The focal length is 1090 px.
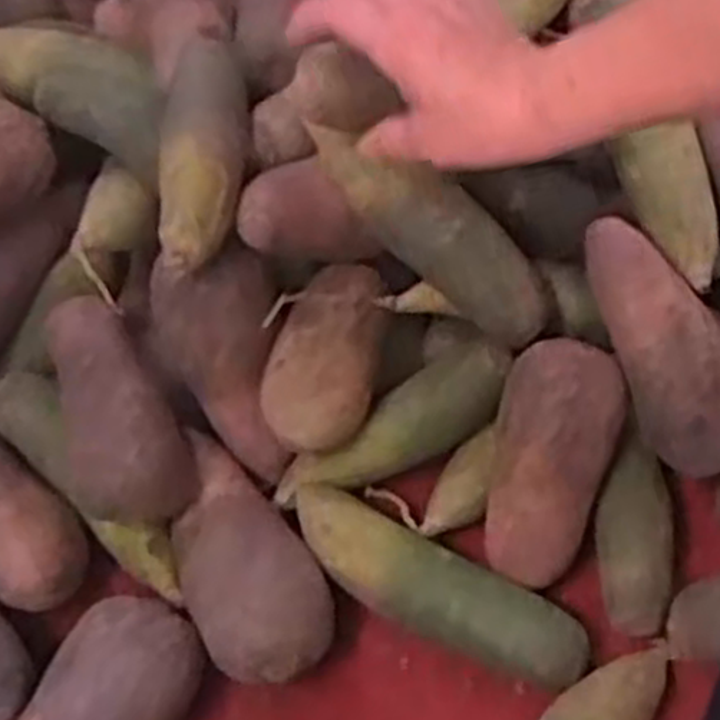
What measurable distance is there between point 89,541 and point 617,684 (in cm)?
34.4

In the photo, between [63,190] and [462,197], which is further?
[63,190]

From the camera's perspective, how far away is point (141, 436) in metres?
0.654

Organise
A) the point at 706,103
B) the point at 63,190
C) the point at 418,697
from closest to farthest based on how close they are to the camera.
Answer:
1. the point at 706,103
2. the point at 418,697
3. the point at 63,190

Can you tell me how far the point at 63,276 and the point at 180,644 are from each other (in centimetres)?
28.2

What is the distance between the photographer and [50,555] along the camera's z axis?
690 millimetres

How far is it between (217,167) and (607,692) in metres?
0.386

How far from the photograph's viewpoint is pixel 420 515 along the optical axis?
724mm

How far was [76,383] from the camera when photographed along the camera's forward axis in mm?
697

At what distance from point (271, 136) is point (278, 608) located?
11.90 inches

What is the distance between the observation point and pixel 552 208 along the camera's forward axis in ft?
2.288

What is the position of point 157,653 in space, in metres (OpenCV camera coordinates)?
(-0.115, 0.169, 0.633)

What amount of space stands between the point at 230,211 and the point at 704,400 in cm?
30.5

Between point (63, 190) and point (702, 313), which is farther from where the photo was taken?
point (63, 190)

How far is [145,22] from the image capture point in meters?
0.818

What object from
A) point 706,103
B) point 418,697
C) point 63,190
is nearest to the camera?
point 706,103

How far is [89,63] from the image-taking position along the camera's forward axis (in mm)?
802

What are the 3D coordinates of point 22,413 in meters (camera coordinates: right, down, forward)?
(-0.216, 0.036, 0.731)

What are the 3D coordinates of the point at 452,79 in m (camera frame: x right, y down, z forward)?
(0.044, -0.130, 0.510)

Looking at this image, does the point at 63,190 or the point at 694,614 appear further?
the point at 63,190

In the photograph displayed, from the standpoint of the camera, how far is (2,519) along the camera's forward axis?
0.690 metres

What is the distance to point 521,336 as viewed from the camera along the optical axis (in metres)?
0.664

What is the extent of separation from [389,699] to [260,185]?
0.330m
